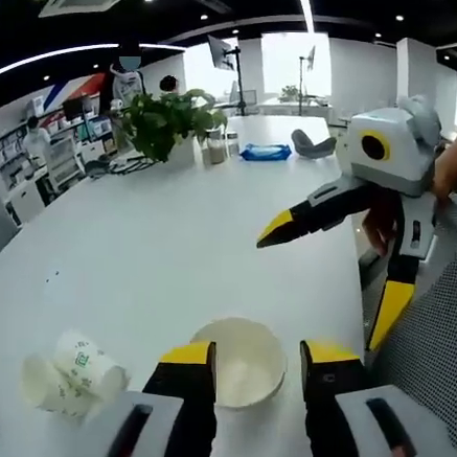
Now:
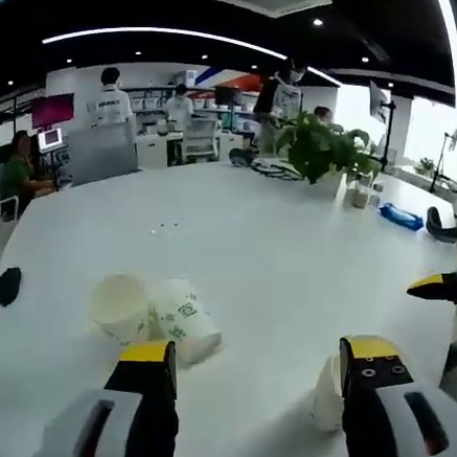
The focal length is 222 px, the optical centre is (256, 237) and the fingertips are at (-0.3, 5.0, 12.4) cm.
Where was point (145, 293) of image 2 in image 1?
[49, 363]
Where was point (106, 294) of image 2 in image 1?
[28, 378]
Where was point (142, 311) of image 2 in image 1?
[53, 379]
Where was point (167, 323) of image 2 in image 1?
[77, 378]
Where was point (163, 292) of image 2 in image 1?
[58, 353]
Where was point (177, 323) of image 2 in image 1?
[81, 375]
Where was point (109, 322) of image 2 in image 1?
[41, 402]
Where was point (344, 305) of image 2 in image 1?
[226, 271]
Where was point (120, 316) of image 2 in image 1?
[43, 393]
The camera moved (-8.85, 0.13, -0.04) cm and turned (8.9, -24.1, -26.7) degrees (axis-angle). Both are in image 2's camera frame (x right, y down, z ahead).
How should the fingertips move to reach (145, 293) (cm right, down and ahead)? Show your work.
In image 1: (49, 363)
Lens distortion: too large to triangulate
Depth ~ 21.3 cm
Right of the camera ~ -11.9 cm
Down from the camera ~ 6.0 cm
Offset = (right, down, depth) - fingertips = (-11.9, 6.0, 21.3) - (-0.3, 5.0, 12.4) = (-11.6, 1.0, 8.9) cm
Between the fingers? no
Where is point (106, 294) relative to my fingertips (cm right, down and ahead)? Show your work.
In image 1: (28, 378)
Lens distortion: too large to triangulate
Depth ~ 18.9 cm
Right of the camera ~ -15.8 cm
Down from the camera ~ 6.0 cm
Offset = (right, down, depth) - fingertips = (-15.8, 6.0, 18.9) - (-0.3, 5.0, 12.4) = (-15.5, 1.0, 6.5) cm
Between the fingers? no
